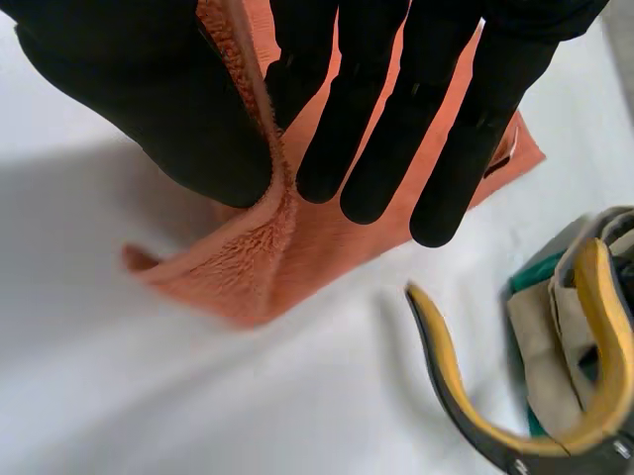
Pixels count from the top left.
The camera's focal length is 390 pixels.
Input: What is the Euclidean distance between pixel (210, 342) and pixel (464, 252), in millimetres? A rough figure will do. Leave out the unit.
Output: 209
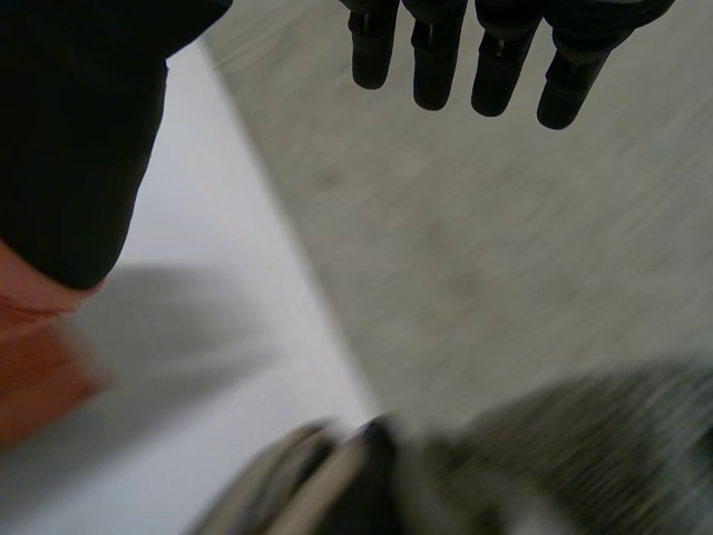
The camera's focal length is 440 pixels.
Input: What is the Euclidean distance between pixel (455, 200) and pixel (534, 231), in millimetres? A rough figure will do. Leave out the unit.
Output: 92
